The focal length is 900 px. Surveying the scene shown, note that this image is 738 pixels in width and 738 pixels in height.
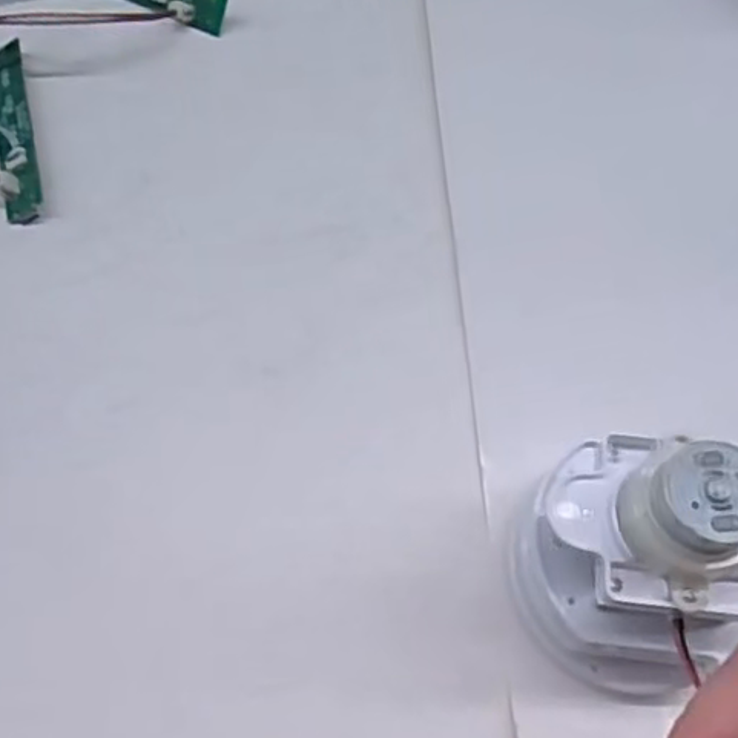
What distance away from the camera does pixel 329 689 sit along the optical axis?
272mm

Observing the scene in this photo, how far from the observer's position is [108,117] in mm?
345

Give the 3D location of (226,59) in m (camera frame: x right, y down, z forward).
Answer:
(-0.058, -0.127, 0.365)

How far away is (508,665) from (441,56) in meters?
0.233

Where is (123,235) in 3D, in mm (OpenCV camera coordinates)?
(-90, -49, 326)

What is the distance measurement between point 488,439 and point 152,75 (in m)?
0.198

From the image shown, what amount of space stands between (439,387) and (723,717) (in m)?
0.153

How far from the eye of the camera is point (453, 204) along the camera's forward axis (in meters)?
0.335

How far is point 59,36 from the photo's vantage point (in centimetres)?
35.9

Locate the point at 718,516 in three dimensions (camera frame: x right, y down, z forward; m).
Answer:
(0.078, 0.033, 0.205)

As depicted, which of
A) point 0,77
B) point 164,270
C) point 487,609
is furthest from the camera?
point 0,77

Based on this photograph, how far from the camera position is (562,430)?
0.308 metres

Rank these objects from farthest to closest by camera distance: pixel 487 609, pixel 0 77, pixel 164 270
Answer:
1. pixel 0 77
2. pixel 164 270
3. pixel 487 609

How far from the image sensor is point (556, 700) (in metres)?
0.263

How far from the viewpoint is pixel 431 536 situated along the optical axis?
0.949 ft

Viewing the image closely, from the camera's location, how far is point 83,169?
33.5cm

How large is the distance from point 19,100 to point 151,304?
4.21 inches

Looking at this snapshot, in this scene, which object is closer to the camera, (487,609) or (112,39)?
(487,609)

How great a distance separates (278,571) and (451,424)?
74 millimetres

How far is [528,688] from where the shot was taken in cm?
26.6

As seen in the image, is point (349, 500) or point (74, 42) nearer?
point (349, 500)

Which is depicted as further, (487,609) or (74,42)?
(74,42)

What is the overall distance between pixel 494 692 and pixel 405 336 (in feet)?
0.388
